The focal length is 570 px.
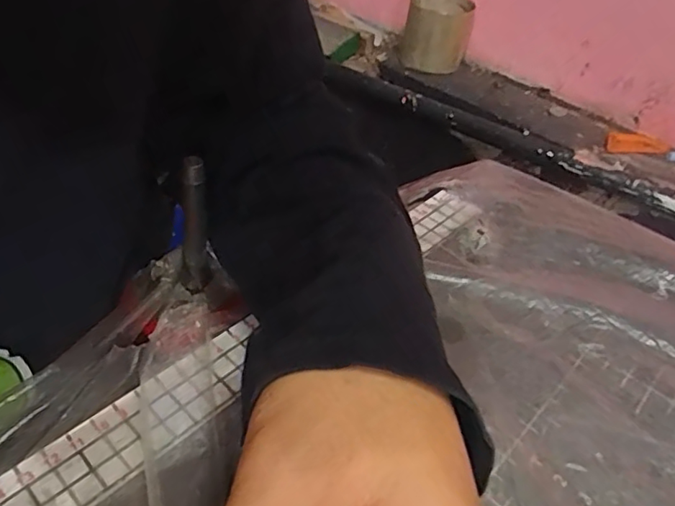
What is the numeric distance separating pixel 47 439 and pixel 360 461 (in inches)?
5.25

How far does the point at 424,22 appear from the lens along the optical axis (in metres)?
0.803

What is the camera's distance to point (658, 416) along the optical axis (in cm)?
25.9

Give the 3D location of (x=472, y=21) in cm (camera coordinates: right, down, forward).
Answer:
(19.8, -34.1, 84.7)

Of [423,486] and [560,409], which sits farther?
[560,409]

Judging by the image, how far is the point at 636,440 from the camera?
0.247 meters

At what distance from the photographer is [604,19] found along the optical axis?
72.2 centimetres

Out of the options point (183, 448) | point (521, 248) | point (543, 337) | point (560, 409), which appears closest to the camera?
point (183, 448)

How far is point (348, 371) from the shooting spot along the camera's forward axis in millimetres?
154

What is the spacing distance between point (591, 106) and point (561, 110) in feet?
0.133

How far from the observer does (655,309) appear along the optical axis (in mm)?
310

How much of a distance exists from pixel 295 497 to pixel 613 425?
17.4 centimetres

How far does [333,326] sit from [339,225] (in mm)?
59

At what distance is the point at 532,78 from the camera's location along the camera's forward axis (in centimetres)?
83.2

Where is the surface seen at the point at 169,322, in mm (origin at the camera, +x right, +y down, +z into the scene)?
(-70, 29, 236)

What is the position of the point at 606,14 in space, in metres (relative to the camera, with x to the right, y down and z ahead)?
(0.328, -0.294, 0.715)

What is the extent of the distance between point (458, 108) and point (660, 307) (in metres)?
0.494

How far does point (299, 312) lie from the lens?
17.7cm

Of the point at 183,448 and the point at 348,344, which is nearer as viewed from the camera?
the point at 348,344

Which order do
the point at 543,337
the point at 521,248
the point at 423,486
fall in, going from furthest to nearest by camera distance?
the point at 521,248
the point at 543,337
the point at 423,486

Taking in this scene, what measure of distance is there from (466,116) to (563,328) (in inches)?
20.00

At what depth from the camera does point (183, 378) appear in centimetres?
24.3

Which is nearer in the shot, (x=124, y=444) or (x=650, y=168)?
(x=124, y=444)
